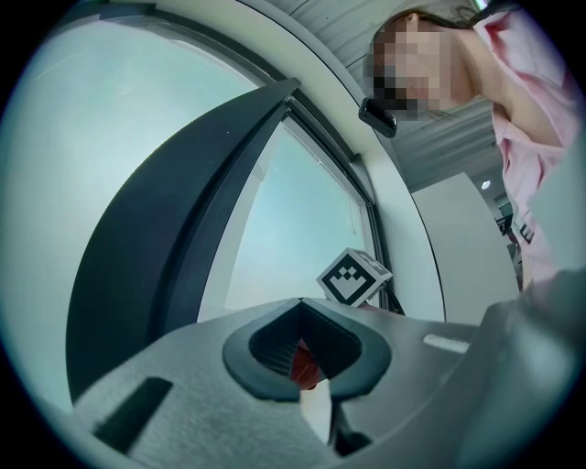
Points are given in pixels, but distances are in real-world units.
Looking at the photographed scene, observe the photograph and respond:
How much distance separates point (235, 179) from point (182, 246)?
5.10 inches

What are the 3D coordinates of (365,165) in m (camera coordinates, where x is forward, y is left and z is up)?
(1.147, -0.652, 0.631)

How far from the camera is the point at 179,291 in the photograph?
112 mm

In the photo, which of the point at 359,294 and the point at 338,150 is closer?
the point at 359,294

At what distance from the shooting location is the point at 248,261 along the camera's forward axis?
0.268m

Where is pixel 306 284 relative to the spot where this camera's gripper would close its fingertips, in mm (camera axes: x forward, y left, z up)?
(249, -19, -88)

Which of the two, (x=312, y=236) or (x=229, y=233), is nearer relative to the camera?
(x=229, y=233)

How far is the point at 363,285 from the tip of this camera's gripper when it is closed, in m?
0.090

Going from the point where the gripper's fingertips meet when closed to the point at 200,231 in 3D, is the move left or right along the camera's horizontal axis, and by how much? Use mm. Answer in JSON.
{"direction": "left", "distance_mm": 122}

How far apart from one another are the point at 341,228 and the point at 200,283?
22.09 inches

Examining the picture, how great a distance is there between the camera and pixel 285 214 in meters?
0.375

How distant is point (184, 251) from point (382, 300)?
31.86 inches

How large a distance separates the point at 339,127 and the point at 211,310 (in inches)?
61.61

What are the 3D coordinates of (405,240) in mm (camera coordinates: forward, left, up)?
(702, -649, -49)

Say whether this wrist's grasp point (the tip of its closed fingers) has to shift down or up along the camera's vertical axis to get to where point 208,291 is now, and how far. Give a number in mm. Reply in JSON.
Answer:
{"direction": "down", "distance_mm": 46}

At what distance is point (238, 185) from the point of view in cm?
20.2

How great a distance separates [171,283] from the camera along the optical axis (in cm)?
10.6

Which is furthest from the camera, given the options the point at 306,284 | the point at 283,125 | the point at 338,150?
the point at 338,150

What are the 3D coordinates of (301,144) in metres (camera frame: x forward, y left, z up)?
(0.563, -0.024, 0.398)

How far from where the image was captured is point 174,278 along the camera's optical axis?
0.358 feet

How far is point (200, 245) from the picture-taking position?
0.142 m

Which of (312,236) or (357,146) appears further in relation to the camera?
(357,146)

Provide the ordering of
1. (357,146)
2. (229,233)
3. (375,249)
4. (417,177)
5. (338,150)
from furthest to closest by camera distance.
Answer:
(417,177), (357,146), (375,249), (338,150), (229,233)

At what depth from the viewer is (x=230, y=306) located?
0.711 ft

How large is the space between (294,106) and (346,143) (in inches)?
39.41

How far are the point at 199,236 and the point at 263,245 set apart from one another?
0.167 metres

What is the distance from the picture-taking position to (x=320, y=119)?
103.9 cm
